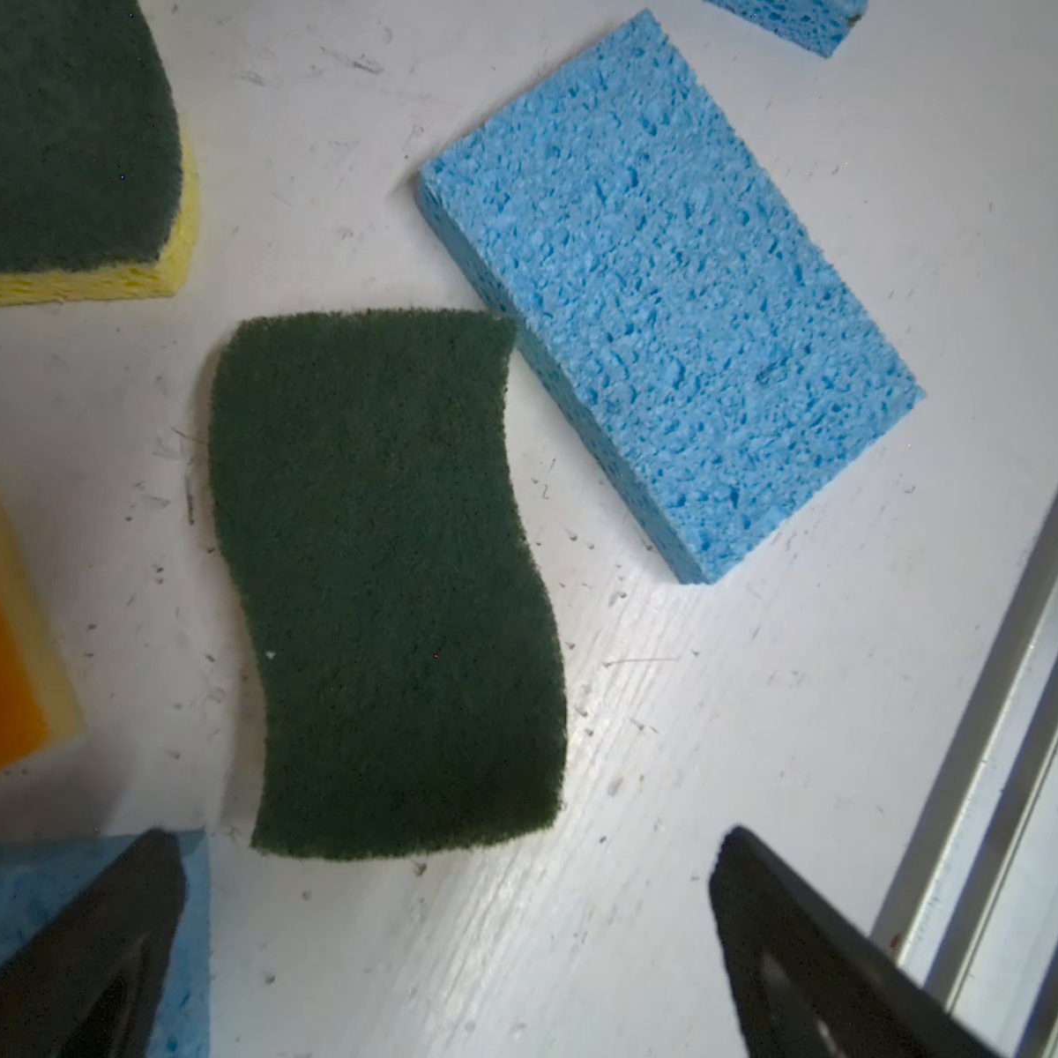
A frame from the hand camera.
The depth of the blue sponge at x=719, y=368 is 15.0 centimetres.
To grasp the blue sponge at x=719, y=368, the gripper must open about 7.7 centimetres.
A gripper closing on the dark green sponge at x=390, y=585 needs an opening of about 6.4 centimetres.
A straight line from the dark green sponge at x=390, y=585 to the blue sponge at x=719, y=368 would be 9.7 centimetres long.
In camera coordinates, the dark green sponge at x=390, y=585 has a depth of 13.0 centimetres.
